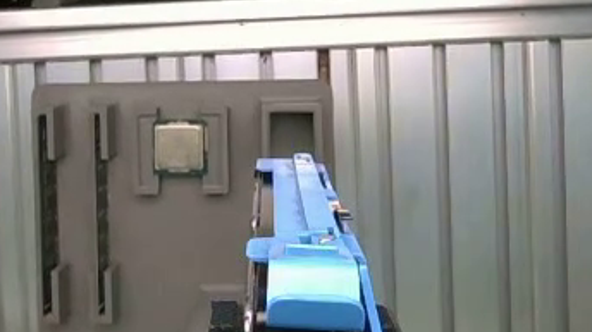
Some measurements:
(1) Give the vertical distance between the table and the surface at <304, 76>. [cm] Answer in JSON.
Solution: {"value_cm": 0.0}
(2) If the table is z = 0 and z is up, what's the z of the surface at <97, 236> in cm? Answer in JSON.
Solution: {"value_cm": 2.8}
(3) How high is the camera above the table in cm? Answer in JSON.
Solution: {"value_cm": 47.2}
